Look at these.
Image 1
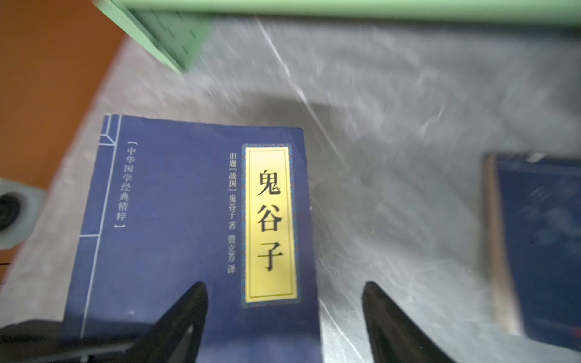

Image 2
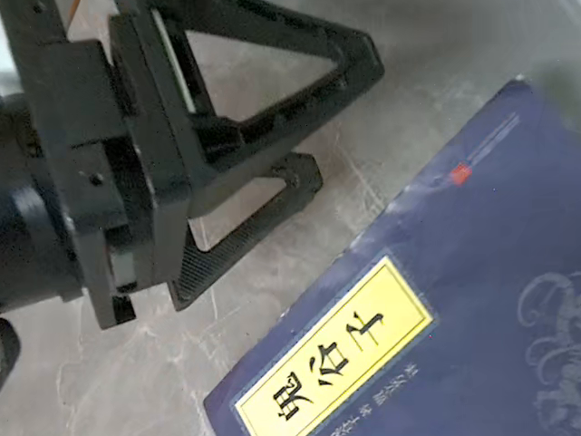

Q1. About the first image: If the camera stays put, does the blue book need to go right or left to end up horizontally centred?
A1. Right

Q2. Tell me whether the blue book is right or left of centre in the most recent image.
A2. Right

